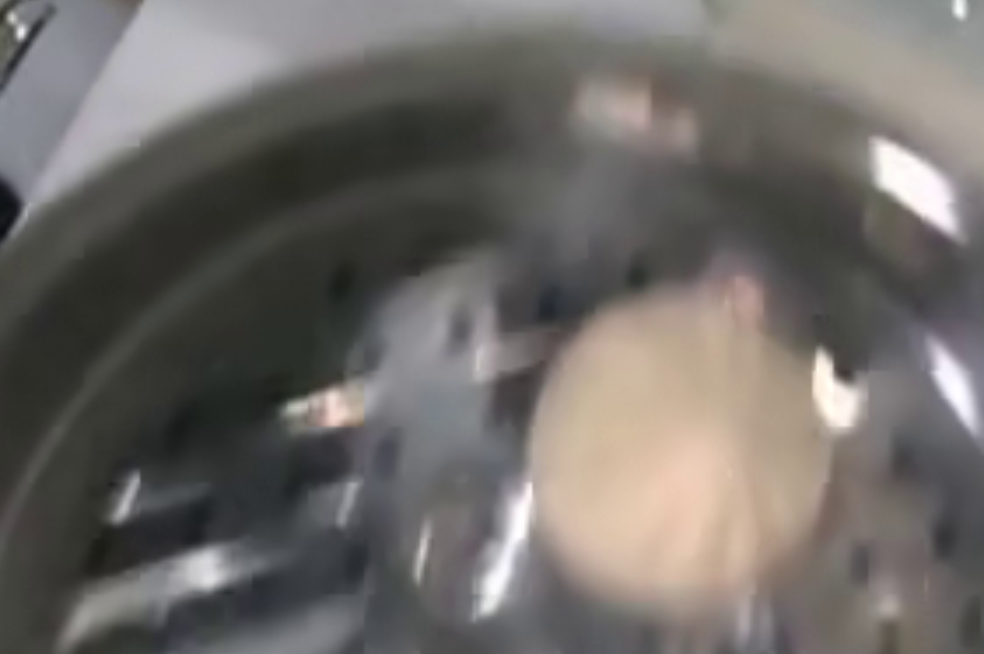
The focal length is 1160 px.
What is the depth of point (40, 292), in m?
0.232
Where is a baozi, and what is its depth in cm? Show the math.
Position in the image: (670, 456)
Edge pixels: (625, 303), (727, 608)
Size in the image = √((727 − 625)² + (608 − 303)²) = 322 px
Actual size ≈ 7.7 cm
Distance = focal length × actual size ÷ size in the image = 1160 × 7.7 ÷ 322 = 27.7 cm
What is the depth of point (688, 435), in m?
0.266
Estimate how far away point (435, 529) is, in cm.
29.0
